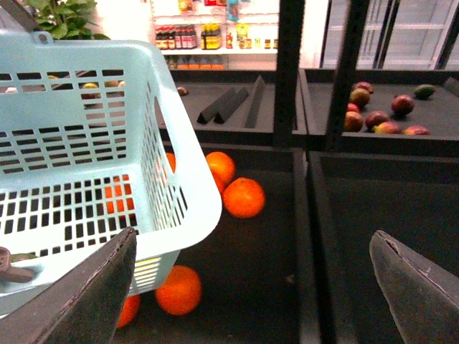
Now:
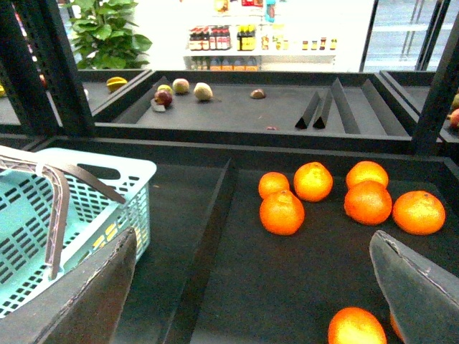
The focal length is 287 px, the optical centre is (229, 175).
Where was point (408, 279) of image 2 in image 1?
on the gripper
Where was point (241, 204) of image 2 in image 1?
hidden
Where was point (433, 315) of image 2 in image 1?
on the gripper
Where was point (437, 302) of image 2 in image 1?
on the gripper
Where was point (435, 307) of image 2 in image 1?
on the gripper
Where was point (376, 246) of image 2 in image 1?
on the gripper
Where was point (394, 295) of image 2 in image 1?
on the gripper
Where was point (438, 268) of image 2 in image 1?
on the gripper
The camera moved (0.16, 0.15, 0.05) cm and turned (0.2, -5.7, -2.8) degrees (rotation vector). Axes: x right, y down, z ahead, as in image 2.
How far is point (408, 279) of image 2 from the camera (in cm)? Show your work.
In image 1: it moves with the camera, so can't triangulate
Depth ≈ 8.1 cm
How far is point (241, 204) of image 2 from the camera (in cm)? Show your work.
In image 1: hidden, so can't triangulate
Depth ≈ 72.7 cm
